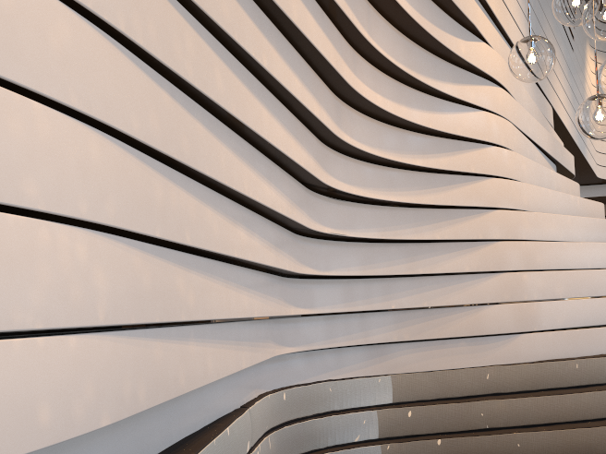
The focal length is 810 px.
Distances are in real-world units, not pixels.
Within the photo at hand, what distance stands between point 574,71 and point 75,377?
28.5 feet

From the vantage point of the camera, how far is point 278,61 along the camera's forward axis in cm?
258

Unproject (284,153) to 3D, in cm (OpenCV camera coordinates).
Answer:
(-6, -24, 276)

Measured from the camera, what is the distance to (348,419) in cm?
426

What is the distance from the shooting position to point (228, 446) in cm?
260

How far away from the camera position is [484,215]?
4667mm

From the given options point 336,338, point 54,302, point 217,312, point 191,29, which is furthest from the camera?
point 336,338

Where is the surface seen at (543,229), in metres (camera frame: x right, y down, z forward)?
(1.46, 0.02, 5.06)

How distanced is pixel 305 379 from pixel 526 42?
195 centimetres

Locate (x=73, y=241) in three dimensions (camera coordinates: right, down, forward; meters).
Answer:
(-0.38, 0.02, 1.34)

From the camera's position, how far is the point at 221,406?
9.49 ft

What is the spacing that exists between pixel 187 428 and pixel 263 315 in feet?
2.17

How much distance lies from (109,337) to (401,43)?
2693 millimetres

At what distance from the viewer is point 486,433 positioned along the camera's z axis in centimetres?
444

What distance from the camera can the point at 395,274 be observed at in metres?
4.34

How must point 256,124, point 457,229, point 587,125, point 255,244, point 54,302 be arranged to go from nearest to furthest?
point 54,302 < point 256,124 < point 255,244 < point 587,125 < point 457,229

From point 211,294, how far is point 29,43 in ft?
3.57

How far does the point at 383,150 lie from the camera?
3950 mm

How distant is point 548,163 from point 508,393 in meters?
2.24

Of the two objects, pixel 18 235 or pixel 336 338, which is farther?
pixel 336 338

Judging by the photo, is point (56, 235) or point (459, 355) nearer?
point (56, 235)

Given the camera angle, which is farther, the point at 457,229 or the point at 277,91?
the point at 457,229

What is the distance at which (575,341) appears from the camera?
491cm
